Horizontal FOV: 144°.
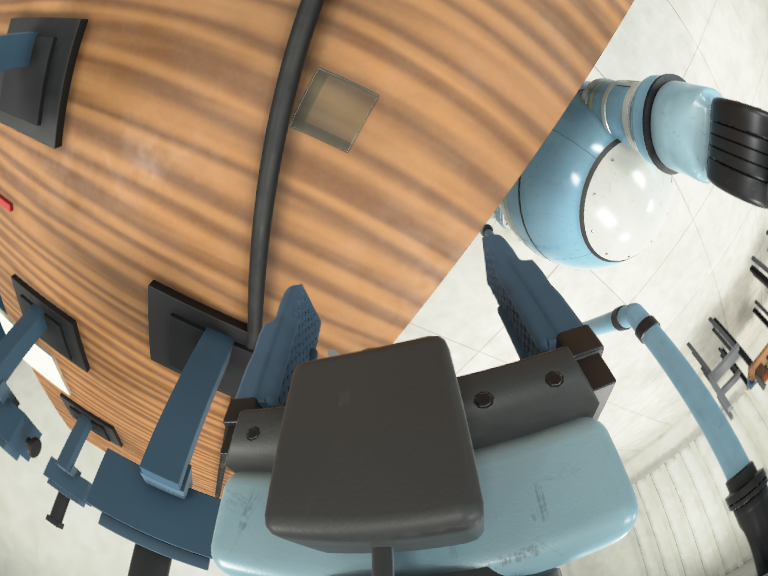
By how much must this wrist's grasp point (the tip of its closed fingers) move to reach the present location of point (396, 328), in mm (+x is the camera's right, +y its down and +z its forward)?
(12, 62, 287)

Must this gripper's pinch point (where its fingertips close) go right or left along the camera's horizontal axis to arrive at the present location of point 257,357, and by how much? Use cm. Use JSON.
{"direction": "left", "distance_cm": 5.8}

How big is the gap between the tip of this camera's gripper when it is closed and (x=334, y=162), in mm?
211

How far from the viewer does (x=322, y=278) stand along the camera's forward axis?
393mm

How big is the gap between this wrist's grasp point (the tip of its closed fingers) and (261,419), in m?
0.100

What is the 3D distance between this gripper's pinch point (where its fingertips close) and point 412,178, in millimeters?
204

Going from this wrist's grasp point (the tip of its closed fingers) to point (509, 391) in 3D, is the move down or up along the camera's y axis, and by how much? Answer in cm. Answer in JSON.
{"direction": "down", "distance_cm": 2.7}

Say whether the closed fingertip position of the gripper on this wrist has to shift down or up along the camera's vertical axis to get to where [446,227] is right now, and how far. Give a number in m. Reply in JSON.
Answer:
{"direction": "up", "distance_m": 0.070}

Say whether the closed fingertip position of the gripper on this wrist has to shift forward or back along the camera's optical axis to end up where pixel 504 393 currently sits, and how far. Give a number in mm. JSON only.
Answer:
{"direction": "back", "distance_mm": 95}

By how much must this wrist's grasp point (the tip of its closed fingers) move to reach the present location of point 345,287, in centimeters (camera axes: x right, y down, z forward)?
(-5.7, 0.2, 24.4)

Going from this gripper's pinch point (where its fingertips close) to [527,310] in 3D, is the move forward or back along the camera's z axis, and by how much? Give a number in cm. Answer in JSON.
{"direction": "back", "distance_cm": 6.2}

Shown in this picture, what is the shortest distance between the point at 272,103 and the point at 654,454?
6.812 metres

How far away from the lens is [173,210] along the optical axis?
1.071 feet

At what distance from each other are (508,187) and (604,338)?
83.29 inches

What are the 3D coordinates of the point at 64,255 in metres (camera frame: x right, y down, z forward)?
(-0.603, -0.061, 0.345)

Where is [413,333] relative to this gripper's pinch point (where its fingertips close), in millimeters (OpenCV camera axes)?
(157, 255, 1511)

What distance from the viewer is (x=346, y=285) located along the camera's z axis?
400mm

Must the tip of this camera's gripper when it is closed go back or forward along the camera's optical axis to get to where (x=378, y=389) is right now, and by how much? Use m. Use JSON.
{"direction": "back", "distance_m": 0.110}

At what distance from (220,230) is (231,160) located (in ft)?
0.309

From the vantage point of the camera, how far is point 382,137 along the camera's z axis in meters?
0.295
